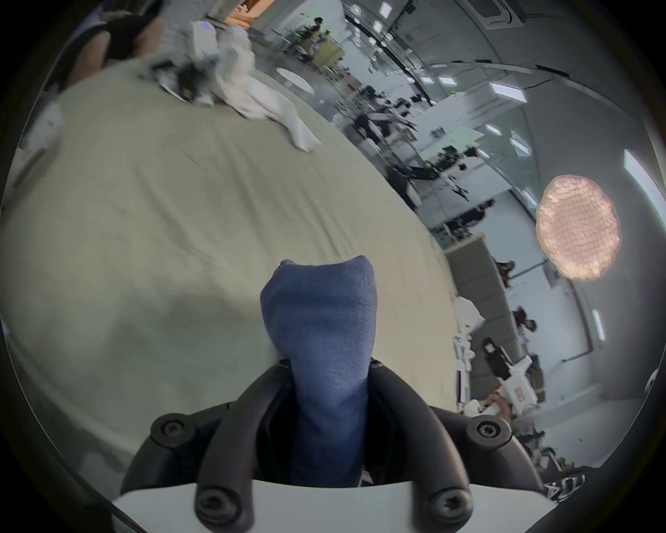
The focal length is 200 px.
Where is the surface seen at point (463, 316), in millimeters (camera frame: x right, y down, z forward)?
(756, 288, 958)

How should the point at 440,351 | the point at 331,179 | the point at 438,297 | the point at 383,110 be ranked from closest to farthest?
the point at 331,179 < the point at 440,351 < the point at 438,297 < the point at 383,110

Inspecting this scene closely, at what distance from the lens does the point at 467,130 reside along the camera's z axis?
2.895 m

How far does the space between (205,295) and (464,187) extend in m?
3.751

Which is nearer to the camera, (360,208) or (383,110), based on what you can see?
(360,208)

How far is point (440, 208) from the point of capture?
2.967 meters

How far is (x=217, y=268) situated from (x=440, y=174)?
2962 millimetres

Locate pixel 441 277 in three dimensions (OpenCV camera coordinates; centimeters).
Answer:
(63.0, 5.8, 103.4)

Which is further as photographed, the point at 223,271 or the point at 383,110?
the point at 383,110

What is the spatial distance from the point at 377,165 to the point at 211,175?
11.012 ft

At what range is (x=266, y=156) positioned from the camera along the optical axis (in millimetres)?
350

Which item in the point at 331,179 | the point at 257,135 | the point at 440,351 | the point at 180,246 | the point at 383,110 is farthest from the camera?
the point at 383,110

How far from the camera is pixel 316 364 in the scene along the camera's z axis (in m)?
0.080

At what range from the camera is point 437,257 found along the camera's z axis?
3.763ft

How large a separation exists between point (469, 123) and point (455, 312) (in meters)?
6.039

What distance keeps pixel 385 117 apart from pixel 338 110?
3.234 ft

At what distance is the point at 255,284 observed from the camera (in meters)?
0.241

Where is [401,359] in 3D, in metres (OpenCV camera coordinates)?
(0.165, 0.222, 0.423)

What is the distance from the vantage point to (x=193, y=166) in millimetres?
222

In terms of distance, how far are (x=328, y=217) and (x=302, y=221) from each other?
3.26 inches

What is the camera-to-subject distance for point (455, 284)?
49.11 inches

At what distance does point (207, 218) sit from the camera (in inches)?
8.66

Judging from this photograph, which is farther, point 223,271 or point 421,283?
point 421,283
